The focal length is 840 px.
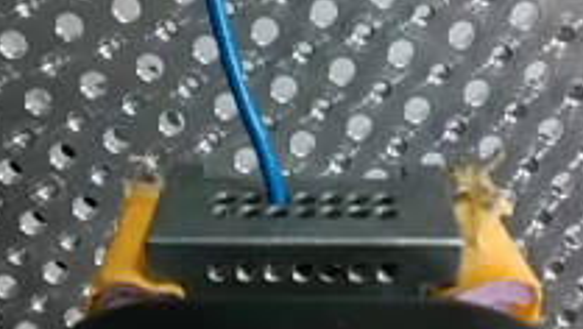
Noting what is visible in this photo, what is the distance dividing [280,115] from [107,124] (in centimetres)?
5.9

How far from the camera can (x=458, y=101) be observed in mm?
284

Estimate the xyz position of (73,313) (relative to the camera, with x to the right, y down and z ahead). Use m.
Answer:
(-0.081, 0.056, 0.316)

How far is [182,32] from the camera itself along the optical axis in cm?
27.7

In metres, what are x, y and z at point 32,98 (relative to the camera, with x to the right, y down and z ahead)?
(-0.088, -0.022, 0.287)

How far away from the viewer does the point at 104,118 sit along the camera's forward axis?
0.289 m

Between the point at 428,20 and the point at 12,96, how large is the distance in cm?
14.2

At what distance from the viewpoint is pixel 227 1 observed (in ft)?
0.895

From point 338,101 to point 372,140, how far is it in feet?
0.061

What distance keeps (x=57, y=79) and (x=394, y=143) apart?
0.383 feet

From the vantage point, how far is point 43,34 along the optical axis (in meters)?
0.279

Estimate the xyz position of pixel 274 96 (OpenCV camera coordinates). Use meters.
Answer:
(-0.006, -0.023, 0.284)

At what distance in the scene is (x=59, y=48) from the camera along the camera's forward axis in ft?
0.920

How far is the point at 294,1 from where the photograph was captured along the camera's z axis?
27.3 cm

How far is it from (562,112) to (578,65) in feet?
0.057

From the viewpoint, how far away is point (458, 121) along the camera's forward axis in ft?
0.947

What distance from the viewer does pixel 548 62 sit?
29.0cm

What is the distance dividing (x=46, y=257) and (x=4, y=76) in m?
0.068
